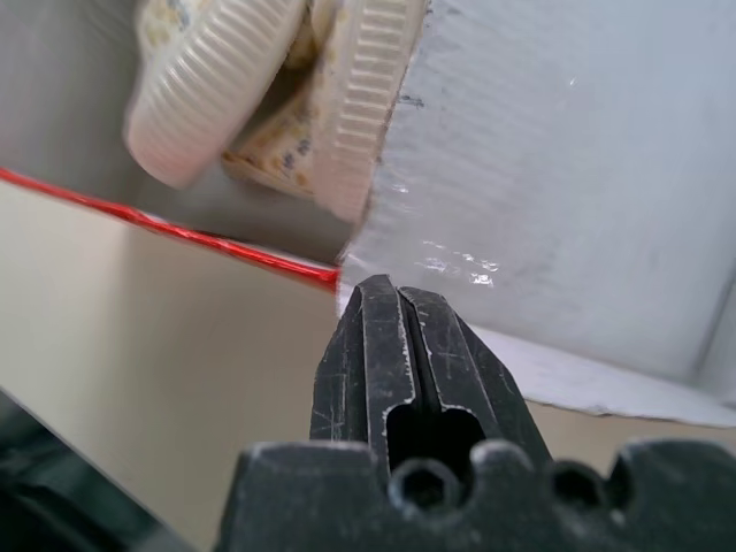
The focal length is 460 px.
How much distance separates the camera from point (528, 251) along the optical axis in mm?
124

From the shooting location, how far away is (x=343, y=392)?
2.48 inches

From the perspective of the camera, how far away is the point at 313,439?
5.9 cm

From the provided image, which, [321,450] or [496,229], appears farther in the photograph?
[496,229]

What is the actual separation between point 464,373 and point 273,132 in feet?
0.40

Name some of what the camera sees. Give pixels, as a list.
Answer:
- lid [213, 92]

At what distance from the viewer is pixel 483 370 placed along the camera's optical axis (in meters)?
0.07

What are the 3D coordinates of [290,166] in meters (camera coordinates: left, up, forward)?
(0.025, 0.037, 0.154)

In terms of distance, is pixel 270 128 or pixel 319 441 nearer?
pixel 319 441

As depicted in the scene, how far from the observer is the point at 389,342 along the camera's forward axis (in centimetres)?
6.7

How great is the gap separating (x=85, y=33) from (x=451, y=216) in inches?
6.94

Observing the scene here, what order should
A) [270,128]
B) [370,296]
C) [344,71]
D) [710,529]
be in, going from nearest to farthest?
[710,529] → [370,296] → [344,71] → [270,128]

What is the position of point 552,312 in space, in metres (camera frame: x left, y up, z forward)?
(-0.055, -0.011, 0.132)

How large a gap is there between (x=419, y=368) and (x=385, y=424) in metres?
0.01

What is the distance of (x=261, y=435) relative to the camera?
183 mm

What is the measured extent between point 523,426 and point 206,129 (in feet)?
0.47

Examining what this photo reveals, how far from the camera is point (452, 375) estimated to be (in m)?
0.06

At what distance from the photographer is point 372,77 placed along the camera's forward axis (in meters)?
0.11
